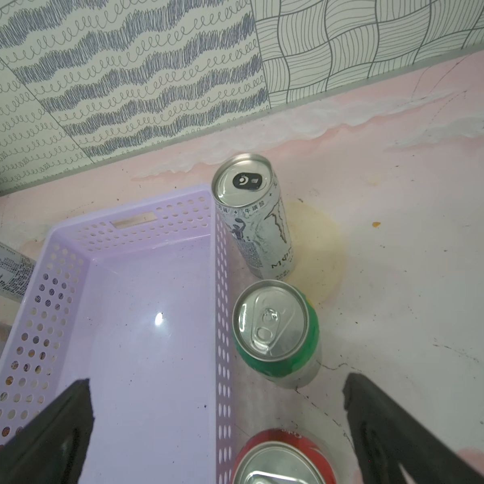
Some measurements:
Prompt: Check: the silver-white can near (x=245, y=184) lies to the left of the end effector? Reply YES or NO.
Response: NO

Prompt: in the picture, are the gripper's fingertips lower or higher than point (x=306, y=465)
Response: higher

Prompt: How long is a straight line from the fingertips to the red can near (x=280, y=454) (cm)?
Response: 9.7 cm

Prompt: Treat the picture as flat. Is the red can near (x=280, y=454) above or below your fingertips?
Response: below

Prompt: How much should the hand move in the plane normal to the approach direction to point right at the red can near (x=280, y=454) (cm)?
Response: right by 3.6 cm, then down by 8.6 cm

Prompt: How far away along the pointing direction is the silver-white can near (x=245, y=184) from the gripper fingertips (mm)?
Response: 156 mm

